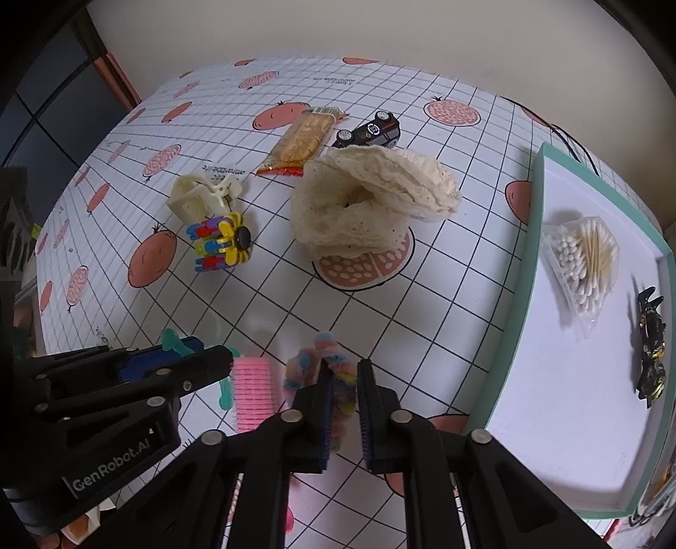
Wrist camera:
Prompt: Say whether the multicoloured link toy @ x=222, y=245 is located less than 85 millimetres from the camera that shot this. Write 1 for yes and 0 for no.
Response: 0

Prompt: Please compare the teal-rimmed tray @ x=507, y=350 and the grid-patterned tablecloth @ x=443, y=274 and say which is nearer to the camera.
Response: The teal-rimmed tray

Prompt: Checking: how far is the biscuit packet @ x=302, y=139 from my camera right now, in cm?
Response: 18.9 centimetres

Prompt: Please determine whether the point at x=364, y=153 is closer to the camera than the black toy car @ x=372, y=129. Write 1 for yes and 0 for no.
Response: 1

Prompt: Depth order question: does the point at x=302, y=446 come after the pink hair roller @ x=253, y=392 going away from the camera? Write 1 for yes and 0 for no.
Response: 0

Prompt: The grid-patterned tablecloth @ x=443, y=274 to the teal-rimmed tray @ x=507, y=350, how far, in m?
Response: 0.065 metres

